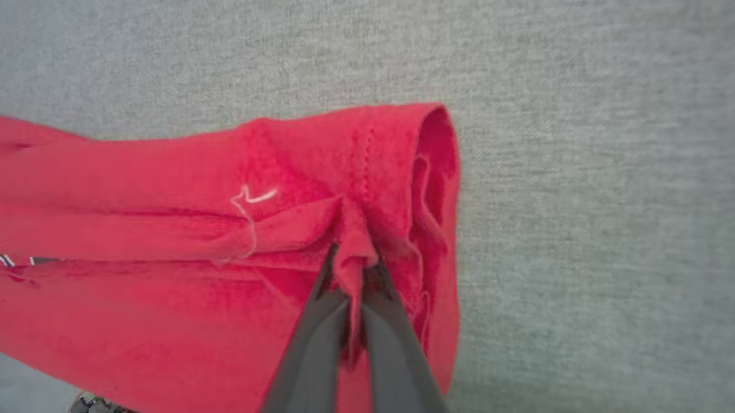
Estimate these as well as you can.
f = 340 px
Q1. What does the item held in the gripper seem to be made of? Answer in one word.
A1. Fabric

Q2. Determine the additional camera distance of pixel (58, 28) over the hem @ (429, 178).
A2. Approximately 5.9cm.

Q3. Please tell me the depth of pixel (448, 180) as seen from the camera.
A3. Maybe 9.8cm.

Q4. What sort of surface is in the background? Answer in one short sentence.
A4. The background is a plain grey surface with a woven, cloth-like texture.

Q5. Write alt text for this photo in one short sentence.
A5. A gripper pinches a fold of bright pinkish-red cloth lying on a grey surface.

